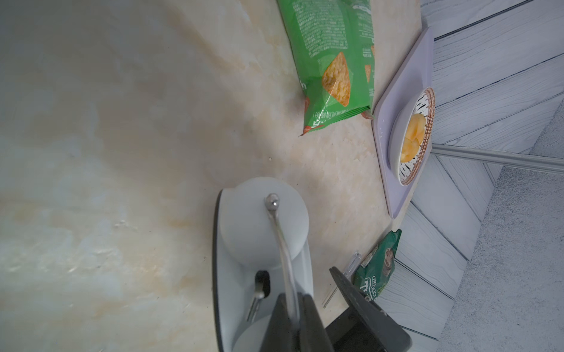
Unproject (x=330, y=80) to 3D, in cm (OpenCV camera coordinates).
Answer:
(4.4, -7.9, 18.0)

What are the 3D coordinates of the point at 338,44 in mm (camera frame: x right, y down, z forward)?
(52, -111, 185)

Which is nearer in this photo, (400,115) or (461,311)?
(400,115)

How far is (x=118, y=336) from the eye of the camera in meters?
0.155

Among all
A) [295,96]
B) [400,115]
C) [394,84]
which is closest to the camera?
[295,96]

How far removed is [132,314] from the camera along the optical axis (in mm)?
160

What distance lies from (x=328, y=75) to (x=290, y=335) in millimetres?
180

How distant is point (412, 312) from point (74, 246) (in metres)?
0.866

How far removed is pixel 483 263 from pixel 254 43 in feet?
2.848

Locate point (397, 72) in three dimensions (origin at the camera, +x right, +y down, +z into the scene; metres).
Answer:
(0.216, -0.180, 0.375)

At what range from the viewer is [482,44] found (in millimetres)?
413

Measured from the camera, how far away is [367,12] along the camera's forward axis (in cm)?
21.4

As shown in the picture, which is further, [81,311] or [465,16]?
[465,16]

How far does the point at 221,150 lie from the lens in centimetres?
18.1

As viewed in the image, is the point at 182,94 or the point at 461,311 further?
the point at 461,311

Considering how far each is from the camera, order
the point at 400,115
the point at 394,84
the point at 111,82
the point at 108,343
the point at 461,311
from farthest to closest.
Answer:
the point at 461,311
the point at 400,115
the point at 394,84
the point at 108,343
the point at 111,82

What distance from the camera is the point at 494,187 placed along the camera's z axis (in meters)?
0.639

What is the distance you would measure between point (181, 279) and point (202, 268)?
0.067 ft

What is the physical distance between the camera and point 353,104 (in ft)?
0.659

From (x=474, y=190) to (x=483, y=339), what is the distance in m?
0.419

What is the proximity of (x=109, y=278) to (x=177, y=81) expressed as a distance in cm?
14.1

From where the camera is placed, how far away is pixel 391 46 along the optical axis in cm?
35.0

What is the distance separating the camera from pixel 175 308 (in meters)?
0.184
